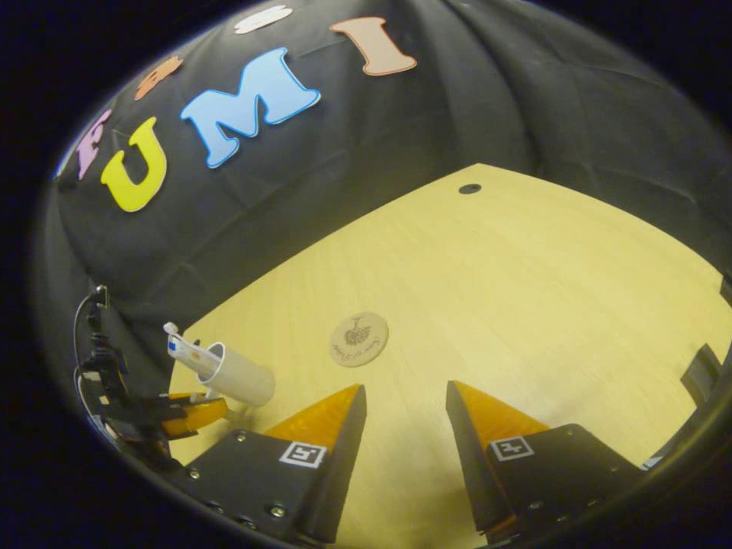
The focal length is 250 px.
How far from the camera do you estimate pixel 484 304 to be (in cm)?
27.1

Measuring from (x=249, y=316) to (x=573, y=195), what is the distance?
28.59 inches

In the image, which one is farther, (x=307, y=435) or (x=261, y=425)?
(x=261, y=425)

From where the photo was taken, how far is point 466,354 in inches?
9.20

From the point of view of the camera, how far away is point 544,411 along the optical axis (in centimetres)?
14.6

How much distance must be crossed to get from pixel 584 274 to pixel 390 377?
27.3 centimetres

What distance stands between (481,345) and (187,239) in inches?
31.47

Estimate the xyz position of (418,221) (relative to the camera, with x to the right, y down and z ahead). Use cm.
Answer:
(10.4, -12.5, 49.5)

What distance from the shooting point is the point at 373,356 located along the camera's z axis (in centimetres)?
28.7

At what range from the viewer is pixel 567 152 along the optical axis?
41.9cm

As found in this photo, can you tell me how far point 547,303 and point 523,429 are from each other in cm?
20.7

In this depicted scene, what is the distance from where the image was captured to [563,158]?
0.449m

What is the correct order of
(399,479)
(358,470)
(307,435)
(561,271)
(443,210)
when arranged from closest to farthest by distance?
(307,435) → (399,479) → (358,470) → (561,271) → (443,210)

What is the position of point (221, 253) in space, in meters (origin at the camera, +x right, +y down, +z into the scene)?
(-0.434, -0.082, 0.662)

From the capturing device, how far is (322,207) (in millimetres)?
631

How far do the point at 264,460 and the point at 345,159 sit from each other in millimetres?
640

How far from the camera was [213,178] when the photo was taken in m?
0.534

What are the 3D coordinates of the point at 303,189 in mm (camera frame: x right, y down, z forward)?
(-160, -247, 594)

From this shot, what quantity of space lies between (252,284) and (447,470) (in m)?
0.680

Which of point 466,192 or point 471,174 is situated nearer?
point 466,192

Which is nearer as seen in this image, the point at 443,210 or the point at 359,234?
the point at 443,210

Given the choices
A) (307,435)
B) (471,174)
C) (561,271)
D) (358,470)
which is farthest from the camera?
(471,174)

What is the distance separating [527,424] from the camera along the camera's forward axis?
7.4 cm
